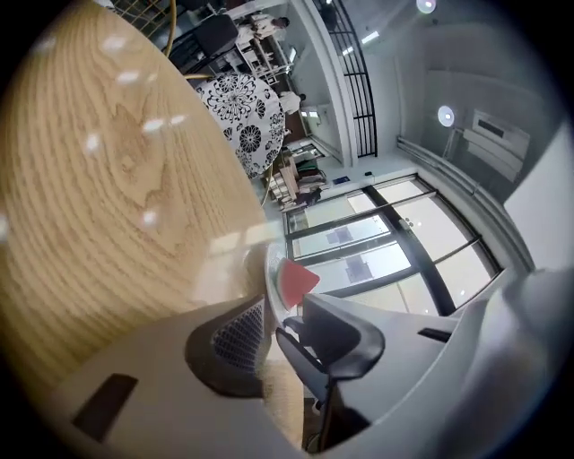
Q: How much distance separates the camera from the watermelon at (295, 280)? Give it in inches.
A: 7 in
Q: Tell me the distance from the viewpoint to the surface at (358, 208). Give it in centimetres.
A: 302 cm
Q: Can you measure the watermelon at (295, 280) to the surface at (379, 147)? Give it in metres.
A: 5.17 m
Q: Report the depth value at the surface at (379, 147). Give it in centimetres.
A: 340 cm
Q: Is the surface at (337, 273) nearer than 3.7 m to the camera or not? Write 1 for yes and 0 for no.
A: 1
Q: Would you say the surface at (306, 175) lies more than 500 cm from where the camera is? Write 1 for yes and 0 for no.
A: 0
